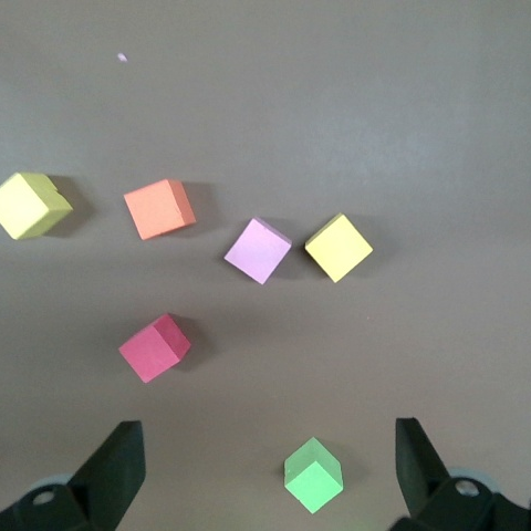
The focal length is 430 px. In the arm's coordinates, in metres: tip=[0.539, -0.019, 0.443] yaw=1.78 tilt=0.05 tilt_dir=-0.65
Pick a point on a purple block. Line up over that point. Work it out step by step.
Purple block: at (260, 248)
Where the gripper would land: (301, 262)
Gap right in the image ≈ -0.049 m
Gap up in the image ≈ 0.026 m
Image right, in the arm's axes = (cos(yaw), sin(yaw)) = (cos(1.78), sin(1.78)) = (-0.208, 0.978)
Image up, in the arm's axes = (-sin(yaw), cos(yaw)) = (-0.978, -0.208)
Move = gap right * image right + gap up * image up = -0.049 * (-0.208, 0.978) + 0.026 * (-0.978, -0.208) = (-0.015, -0.053) m
Target = tip + move = (0.539, -0.019) + (-0.015, -0.053) = (0.524, -0.072) m
Length of the move = sqrt((-0.015)^2 + (-0.053)^2) = 0.055 m
Lined up to begin with (within 0.02 m)? 0.055 >= 0.02, so no
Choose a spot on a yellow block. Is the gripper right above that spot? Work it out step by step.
Yellow block: at (336, 248)
Where the gripper would land: (301, 262)
Gap right in the image ≈ 0.047 m
Gap up in the image ≈ 0.025 m
Image right, in the arm's axes = (cos(yaw), sin(yaw)) = (cos(1.78), sin(1.78)) = (-0.208, 0.978)
Image up, in the arm's axes = (-sin(yaw), cos(yaw)) = (-0.978, -0.208)
Move = gap right * image right + gap up * image up = 0.047 * (-0.208, 0.978) + 0.025 * (-0.978, -0.208) = (-0.034, 0.041) m
Target = tip + move = (0.539, -0.019) + (-0.034, 0.041) = (0.505, 0.022) m
Length of the move = sqrt((-0.034)^2 + 0.041^2) = 0.053 m
Lined up (within 0.02 m)? 0.053 >= 0.02, so no
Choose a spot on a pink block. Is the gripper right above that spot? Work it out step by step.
Pink block: at (159, 345)
Where the gripper would land: (301, 262)
Gap right in the image ≈ -0.182 m
Gap up in the image ≈ -0.098 m
Image right, in the arm's axes = (cos(yaw), sin(yaw)) = (cos(1.78), sin(1.78)) = (-0.208, 0.978)
Image up, in the arm's axes = (-sin(yaw), cos(yaw)) = (-0.978, -0.208)
Move = gap right * image right + gap up * image up = -0.182 * (-0.208, 0.978) + (-0.098) * (-0.978, -0.208) = (0.134, -0.158) m
Target = tip + move = (0.539, -0.019) + (0.134, -0.158) = (0.673, -0.177) m
Length of the move = sqrt(0.134^2 + (-0.158)^2) = 0.207 m
Lined up (within 0.02 m)? 0.207 >= 0.02, so no
